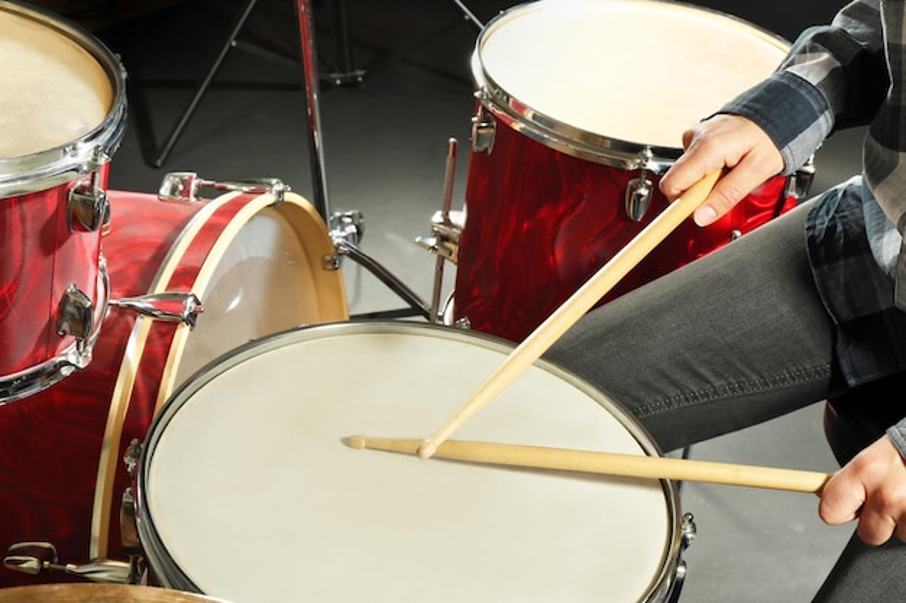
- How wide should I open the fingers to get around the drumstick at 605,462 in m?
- 0.01 metres.
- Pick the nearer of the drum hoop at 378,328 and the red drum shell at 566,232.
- The drum hoop.
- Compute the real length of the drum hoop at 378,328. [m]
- 0.36 metres.
